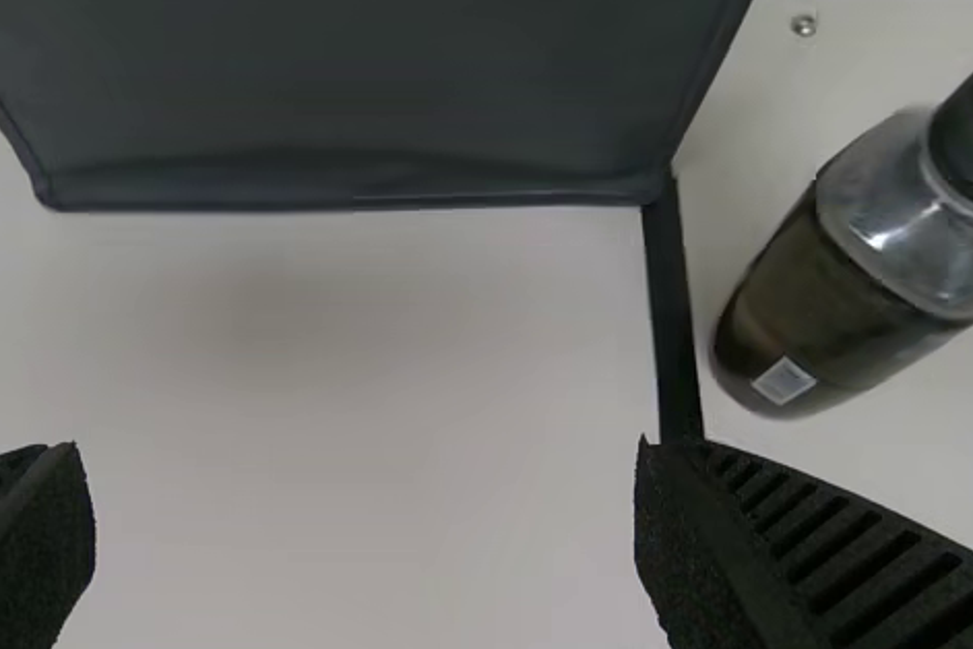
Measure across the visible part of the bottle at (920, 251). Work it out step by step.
Actual size ≈ 6.7 cm
Edges: (853, 141), (967, 328)
Size in the image = √((967 − 853)² + (328 − 141)²) = 219 px
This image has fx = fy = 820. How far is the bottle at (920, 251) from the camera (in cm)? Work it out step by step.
Distance = focal length × actual size / size in the image = 820 × 6.7 / 219 = 25.1 cm
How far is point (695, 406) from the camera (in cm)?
35.2
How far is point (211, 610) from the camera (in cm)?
32.1
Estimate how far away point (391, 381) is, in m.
0.35
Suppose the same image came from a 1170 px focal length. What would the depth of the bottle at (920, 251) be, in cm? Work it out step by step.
Distance = focal length × actual size / size in the image = 1170 × 6.7 / 219 = 35.8 cm
